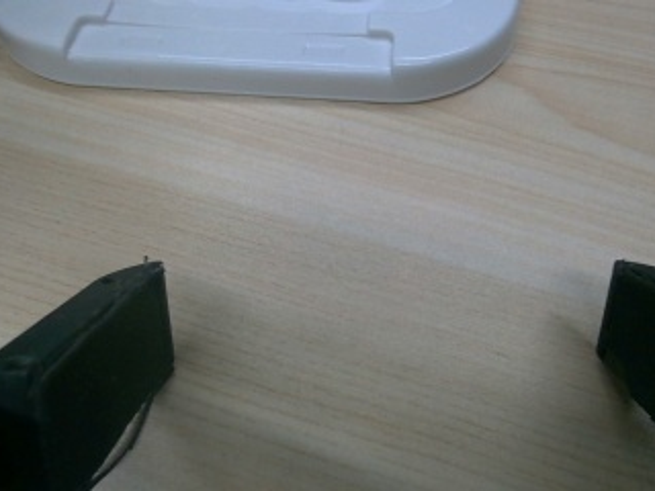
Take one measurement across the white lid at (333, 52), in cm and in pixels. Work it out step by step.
Real size ≈ 15.1 cm
Edge pixels: (11, 52), (510, 52)
Size in pixels = 510 - 11 = 499 px
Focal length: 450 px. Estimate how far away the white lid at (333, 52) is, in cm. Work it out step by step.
Distance = focal length × real size / size in pixels = 450 × 15.1 / 499 = 13.6 cm
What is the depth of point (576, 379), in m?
0.095
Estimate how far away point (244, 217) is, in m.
0.114
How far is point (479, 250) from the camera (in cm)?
10.9
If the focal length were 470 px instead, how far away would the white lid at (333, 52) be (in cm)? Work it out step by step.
Distance = focal length × real size / size in pixels = 470 × 15.1 / 499 = 14.2 cm
